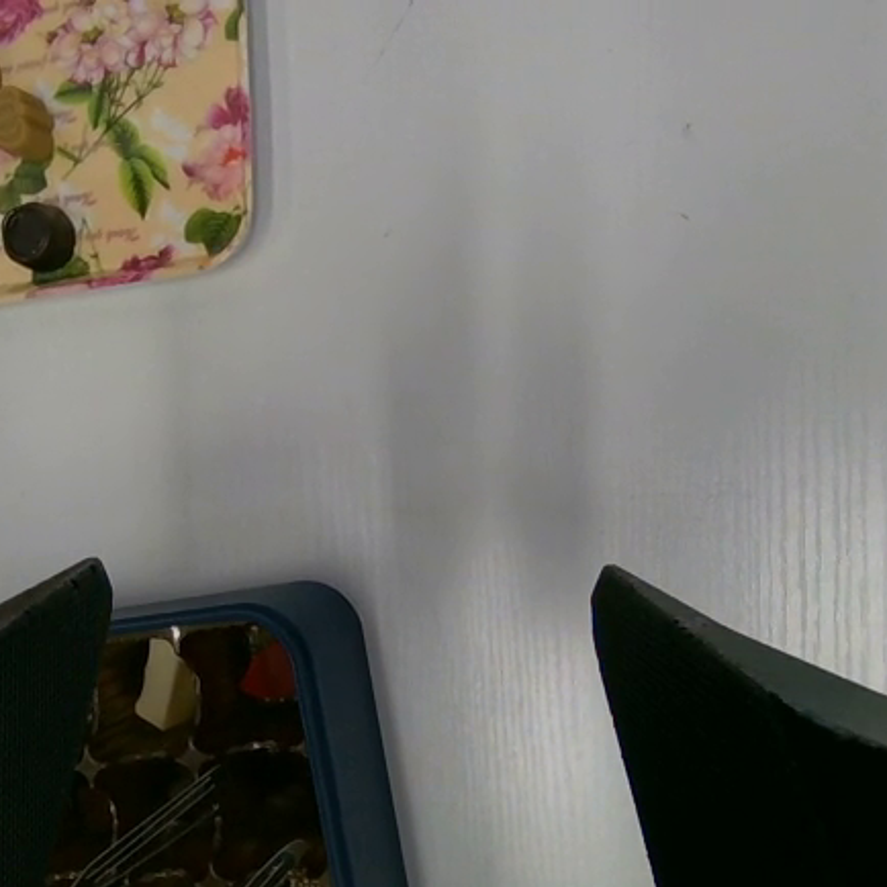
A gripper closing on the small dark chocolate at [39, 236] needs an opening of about 1in.
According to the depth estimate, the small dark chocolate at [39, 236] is 13in from the camera.
